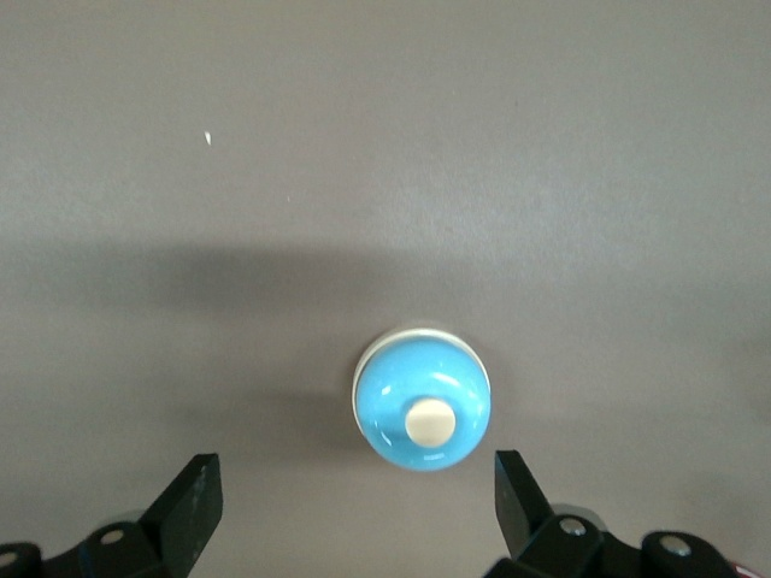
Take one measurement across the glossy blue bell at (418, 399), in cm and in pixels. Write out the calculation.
True span ~ 5.8 cm
Opposite edges: (353, 399), (489, 399)
Span in pixels = 489 - 353 = 136 px
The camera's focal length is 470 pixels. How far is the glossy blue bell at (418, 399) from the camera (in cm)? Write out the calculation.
Distance from the camera = focal length * true span / span in pixels = 470 * 5.8 / 136 = 20.0 cm
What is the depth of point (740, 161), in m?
0.215
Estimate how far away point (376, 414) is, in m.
0.192
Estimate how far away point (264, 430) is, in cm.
22.4
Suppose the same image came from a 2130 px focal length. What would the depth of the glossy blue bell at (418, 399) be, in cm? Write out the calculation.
Distance from the camera = focal length * true span / span in pixels = 2130 * 5.8 / 136 = 90.8 cm
